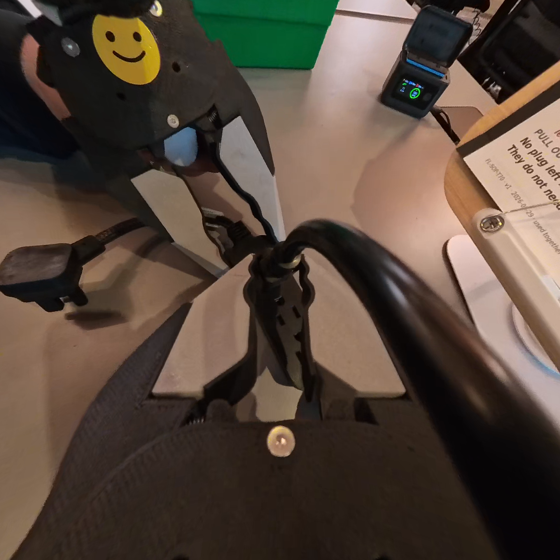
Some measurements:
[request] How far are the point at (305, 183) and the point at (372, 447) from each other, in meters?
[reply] 0.256
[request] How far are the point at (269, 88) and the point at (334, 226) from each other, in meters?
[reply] 0.354
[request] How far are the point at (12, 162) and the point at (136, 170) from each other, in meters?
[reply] 0.176
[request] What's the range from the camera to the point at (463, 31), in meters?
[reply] 0.310
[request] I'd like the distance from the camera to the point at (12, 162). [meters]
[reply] 0.204
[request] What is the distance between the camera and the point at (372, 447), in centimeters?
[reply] 4.9
